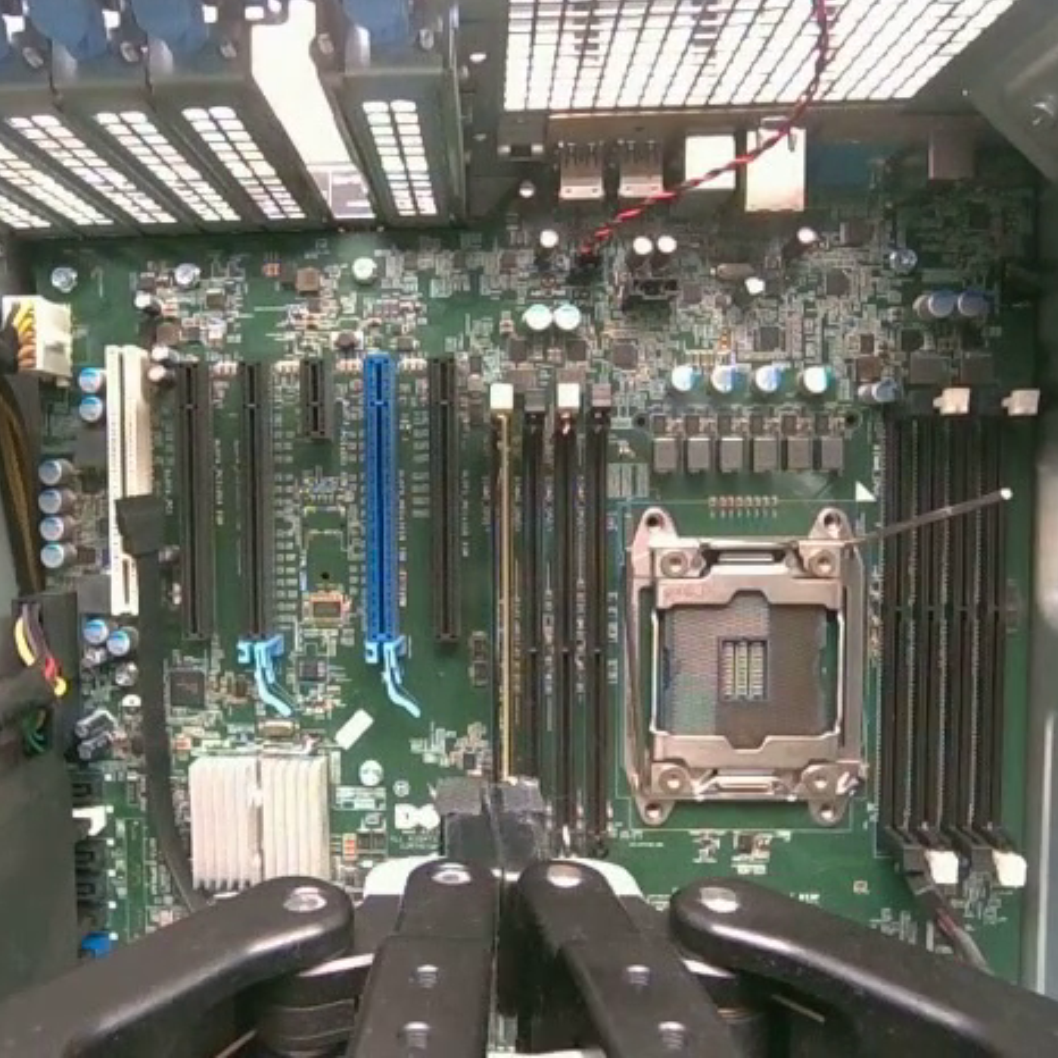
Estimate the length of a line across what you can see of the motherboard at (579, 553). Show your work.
True span ≈ 31.9 cm
Edges: (48, 540), (1026, 564)
Span in pixels = √((1026 - 48)² + (564 - 540)²) = 978 px
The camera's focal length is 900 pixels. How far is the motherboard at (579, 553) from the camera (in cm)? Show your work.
Distance = focal length × true span / span in pixels = 900 × 31.9 / 978 = 29.4 cm
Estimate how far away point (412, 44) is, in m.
0.179
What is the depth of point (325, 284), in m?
0.292
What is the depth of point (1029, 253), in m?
0.281
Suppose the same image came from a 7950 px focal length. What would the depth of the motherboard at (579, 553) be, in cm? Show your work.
Distance = focal length × true span / span in pixels = 7950 × 31.9 / 978 = 259.3 cm
